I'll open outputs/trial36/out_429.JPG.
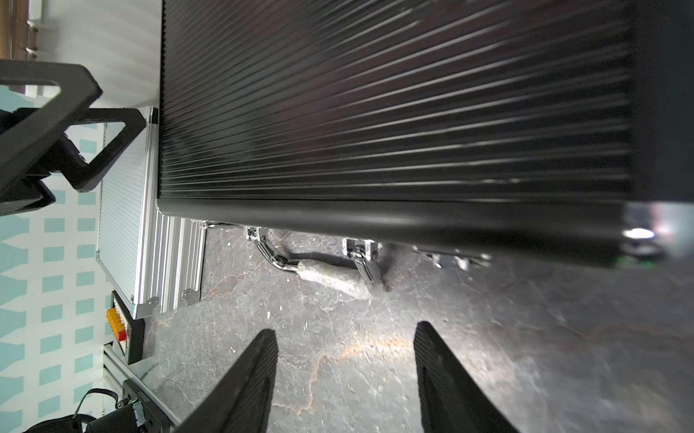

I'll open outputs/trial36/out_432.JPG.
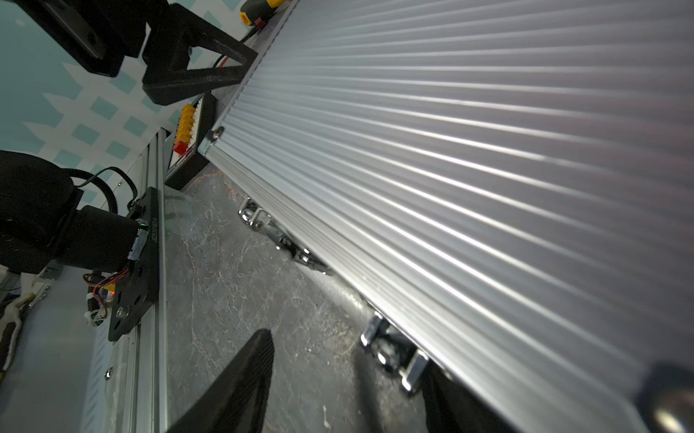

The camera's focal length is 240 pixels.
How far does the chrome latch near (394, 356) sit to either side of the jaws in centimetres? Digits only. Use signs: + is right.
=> 2.2
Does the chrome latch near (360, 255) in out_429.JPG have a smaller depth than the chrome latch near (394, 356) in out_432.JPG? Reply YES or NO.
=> NO
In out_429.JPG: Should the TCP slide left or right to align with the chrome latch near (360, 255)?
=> right
